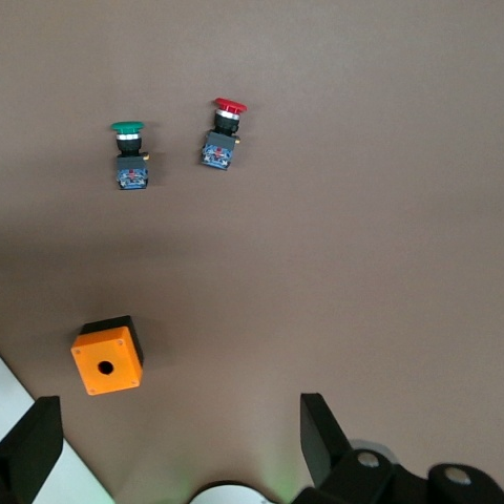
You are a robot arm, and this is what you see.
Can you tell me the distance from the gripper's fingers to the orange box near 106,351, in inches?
Roughly 15.4in.

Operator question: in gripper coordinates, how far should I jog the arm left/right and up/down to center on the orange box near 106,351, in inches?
Left by 4.7in / down by 4.3in.

